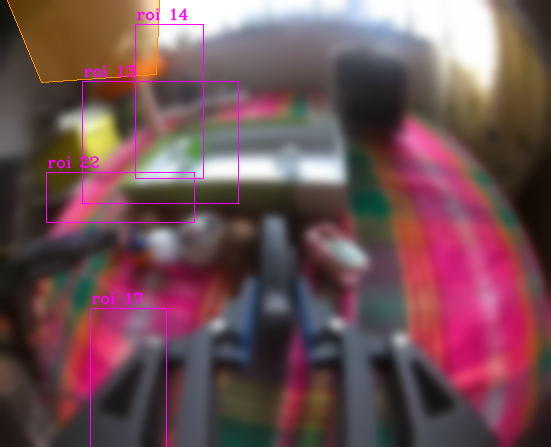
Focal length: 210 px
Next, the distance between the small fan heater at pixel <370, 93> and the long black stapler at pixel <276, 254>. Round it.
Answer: around 10 in
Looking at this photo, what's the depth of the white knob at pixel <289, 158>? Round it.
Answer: around 8 in
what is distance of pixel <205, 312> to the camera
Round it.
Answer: around 5 in
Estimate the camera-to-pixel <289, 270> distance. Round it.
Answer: around 5 in
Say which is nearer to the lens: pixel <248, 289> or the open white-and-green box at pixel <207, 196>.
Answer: pixel <248, 289>
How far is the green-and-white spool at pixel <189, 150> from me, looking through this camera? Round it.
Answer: around 9 in
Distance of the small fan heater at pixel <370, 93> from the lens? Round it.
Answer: around 9 in
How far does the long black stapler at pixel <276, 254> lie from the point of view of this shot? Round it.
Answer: around 5 in
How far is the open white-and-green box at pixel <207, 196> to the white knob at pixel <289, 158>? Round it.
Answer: around 4 in
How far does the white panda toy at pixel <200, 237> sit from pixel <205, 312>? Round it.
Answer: around 2 in
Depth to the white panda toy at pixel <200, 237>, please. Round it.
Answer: around 6 in
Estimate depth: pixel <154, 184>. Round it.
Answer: around 7 in
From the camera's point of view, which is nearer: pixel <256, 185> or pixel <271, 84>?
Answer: pixel <256, 185>
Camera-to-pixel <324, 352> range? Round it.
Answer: around 3 in
